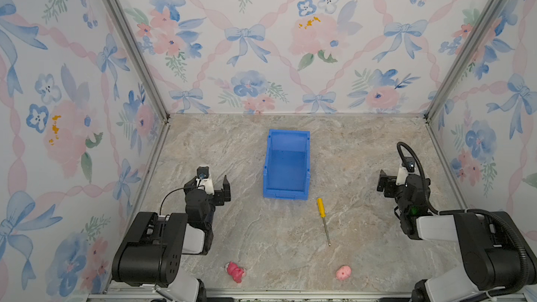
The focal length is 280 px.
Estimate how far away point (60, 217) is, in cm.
66.9
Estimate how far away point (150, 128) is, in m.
1.173
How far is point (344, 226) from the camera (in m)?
0.916
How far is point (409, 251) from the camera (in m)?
0.864
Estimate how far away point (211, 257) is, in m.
0.852
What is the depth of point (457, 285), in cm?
55.3
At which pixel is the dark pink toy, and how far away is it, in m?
(237, 273), 0.790 m
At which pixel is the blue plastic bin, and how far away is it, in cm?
(288, 164), 107.2 cm
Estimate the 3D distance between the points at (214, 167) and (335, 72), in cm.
60.3
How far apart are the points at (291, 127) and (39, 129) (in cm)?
81.3
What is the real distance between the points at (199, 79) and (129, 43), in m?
0.266
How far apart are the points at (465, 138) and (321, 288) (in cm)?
75.4
